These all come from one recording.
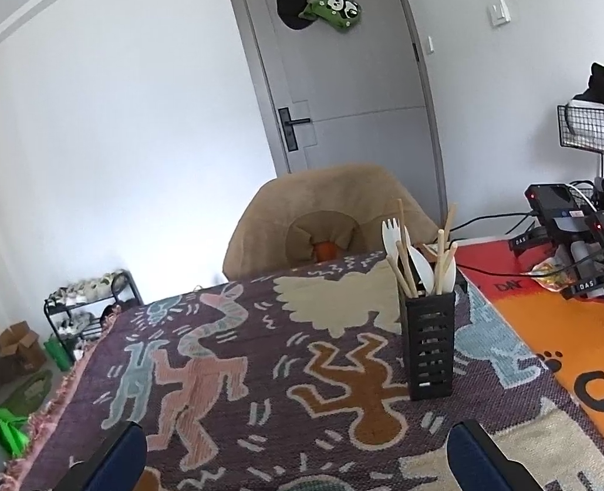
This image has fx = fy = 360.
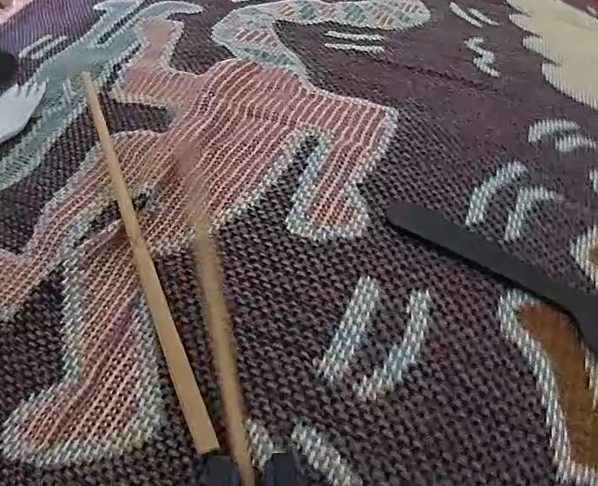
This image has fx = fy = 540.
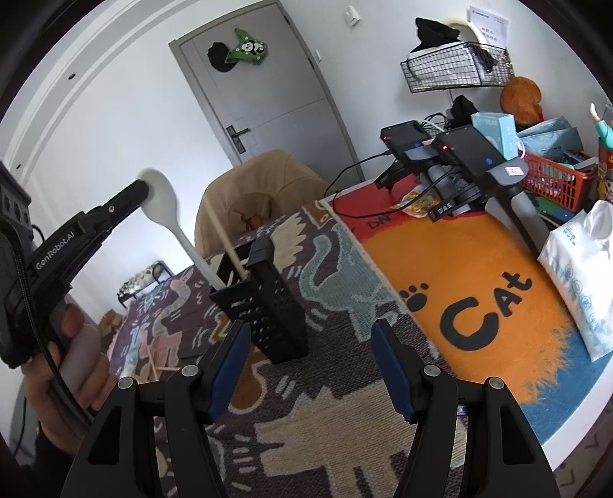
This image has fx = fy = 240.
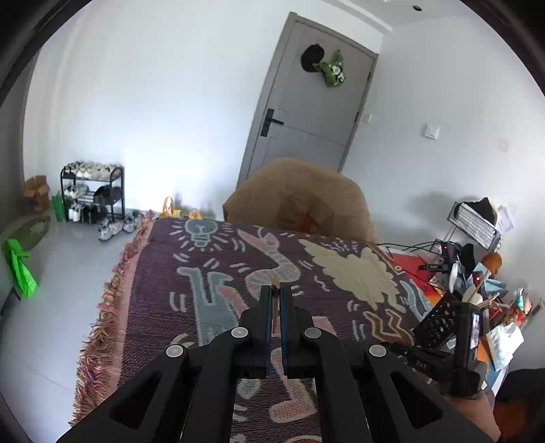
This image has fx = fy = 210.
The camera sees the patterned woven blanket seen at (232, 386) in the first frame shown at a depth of 0.41 m.
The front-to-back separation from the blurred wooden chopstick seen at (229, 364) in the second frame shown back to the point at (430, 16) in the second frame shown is 0.16 m.
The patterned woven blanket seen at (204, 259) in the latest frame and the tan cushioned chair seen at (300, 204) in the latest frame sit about 0.45 m from each other.
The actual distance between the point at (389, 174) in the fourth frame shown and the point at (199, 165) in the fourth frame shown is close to 1.36 m.
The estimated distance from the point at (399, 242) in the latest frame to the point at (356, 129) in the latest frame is 1.05 m.
